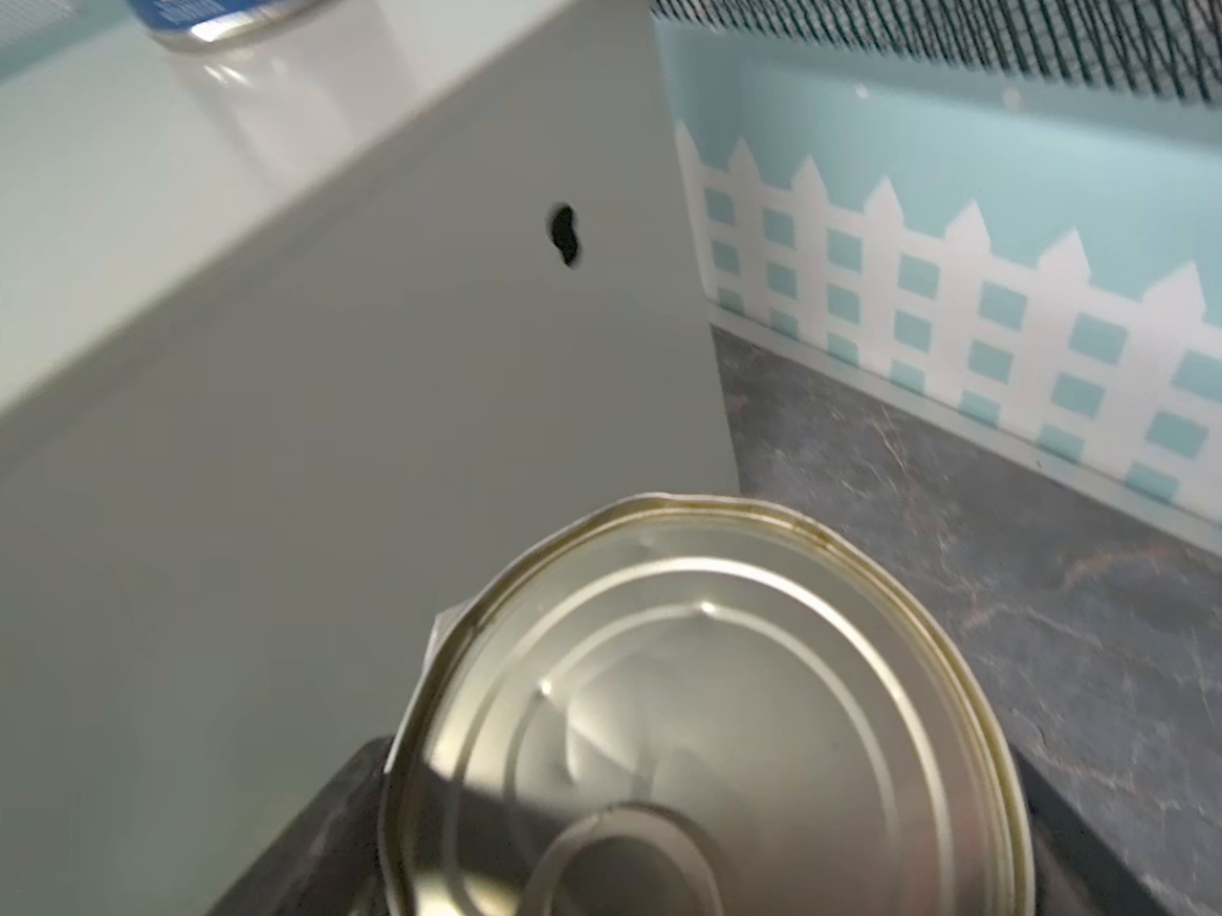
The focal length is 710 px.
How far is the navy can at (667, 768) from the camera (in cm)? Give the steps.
Real span ≈ 7.5 cm
Opposite edges: (386, 768), (1012, 768)
Apparent span = 1012 - 386 = 626 px
Depth = focal length * real span / apparent span = 710 * 7.5 / 626 = 8.5 cm
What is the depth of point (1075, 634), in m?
0.420
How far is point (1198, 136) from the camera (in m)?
0.341
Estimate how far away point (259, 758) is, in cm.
23.0
